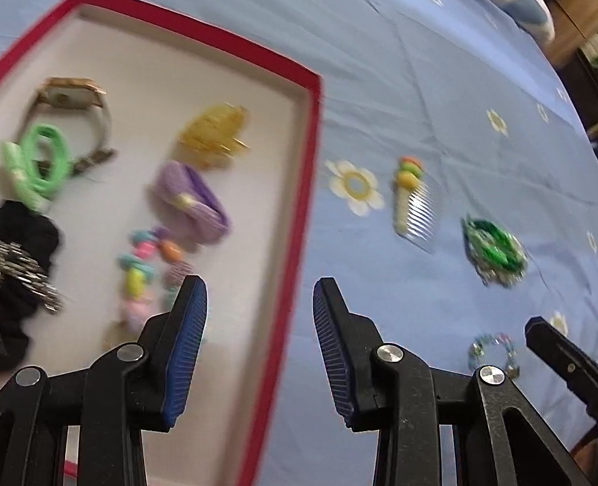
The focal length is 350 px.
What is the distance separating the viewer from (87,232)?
16.1 cm

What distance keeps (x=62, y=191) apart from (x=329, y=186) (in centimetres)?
17.6

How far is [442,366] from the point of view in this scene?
240 mm

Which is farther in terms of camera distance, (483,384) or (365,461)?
(365,461)

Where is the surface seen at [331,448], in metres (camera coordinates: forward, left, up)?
(0.181, -0.022, -0.121)

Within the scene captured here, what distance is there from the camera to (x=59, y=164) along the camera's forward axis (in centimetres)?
14.9

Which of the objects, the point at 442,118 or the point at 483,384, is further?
the point at 442,118

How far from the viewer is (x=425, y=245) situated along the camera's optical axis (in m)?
0.28

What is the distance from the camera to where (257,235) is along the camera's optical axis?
0.21m

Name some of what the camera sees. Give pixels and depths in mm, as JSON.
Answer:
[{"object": "red tray", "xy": [296, 222], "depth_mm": 205}]

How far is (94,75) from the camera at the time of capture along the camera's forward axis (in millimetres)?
190

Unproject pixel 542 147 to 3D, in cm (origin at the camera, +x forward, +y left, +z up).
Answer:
(52.4, -45.9, 15.5)

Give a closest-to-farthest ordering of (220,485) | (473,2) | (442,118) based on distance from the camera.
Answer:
1. (220,485)
2. (442,118)
3. (473,2)

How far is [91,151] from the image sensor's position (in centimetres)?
17.5

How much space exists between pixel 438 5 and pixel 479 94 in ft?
0.81

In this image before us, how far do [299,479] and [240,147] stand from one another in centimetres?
19.9

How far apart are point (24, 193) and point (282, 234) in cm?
14.8

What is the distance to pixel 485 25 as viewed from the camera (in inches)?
25.64
